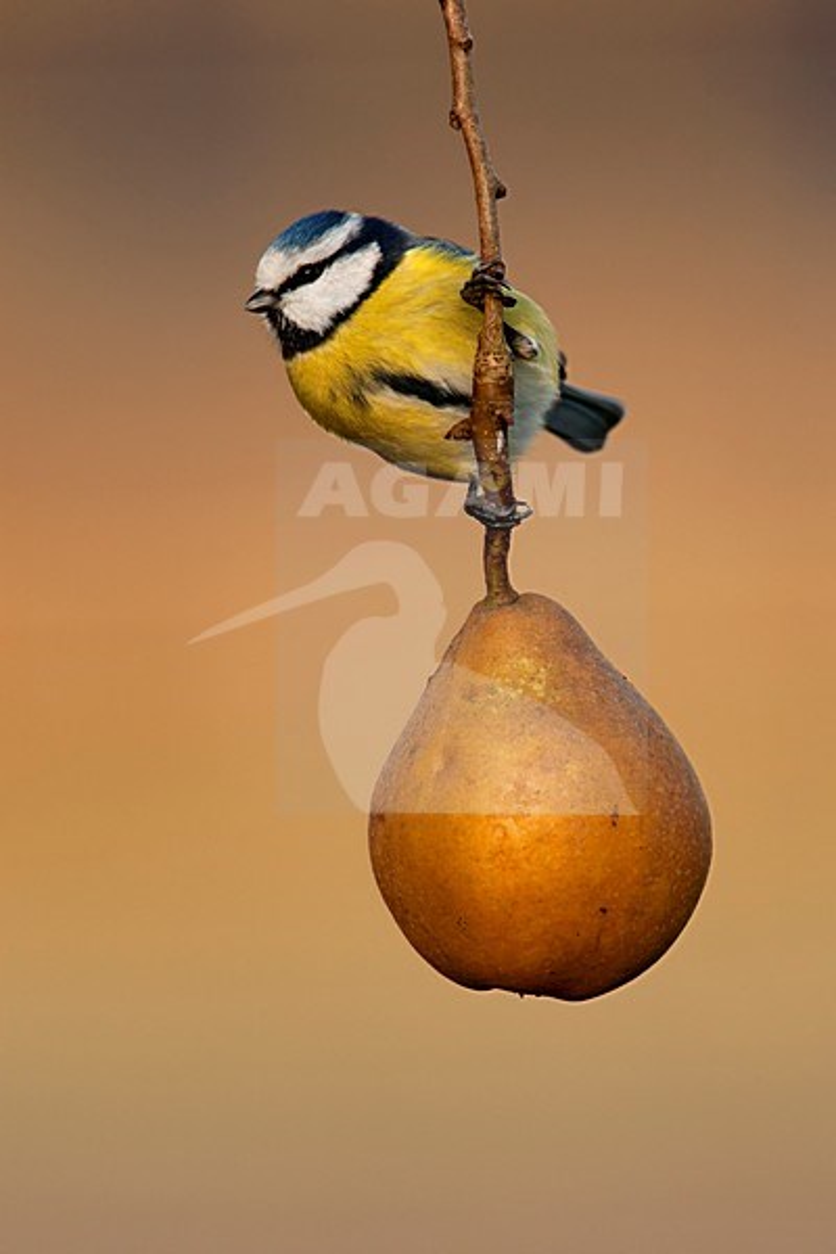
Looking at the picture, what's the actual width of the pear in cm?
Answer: Approximately 8.4 cm.
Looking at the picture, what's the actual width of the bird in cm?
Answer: Approximately 5.5 cm.
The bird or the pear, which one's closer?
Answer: The pear, I think.
